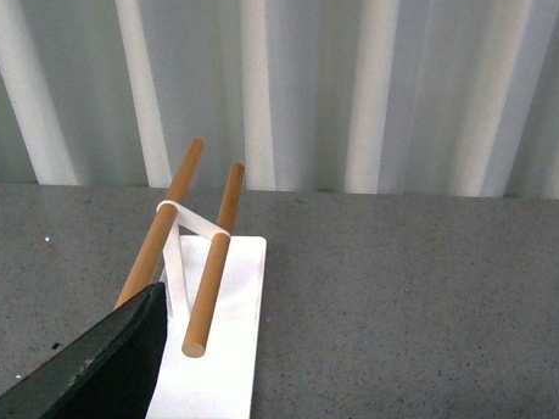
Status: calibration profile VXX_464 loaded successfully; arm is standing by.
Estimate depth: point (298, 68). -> roughly 0.599 meters
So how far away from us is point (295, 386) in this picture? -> roughly 0.417 meters
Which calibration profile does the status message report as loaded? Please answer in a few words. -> Profile VXX_464
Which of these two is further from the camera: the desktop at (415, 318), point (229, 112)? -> point (229, 112)
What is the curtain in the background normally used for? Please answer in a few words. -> Screening off an area
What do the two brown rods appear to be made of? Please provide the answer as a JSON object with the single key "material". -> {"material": "wood"}
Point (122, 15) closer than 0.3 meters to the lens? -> nope
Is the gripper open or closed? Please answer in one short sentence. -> It cannot be determined, as only a single black part is visible at the lower left edge.
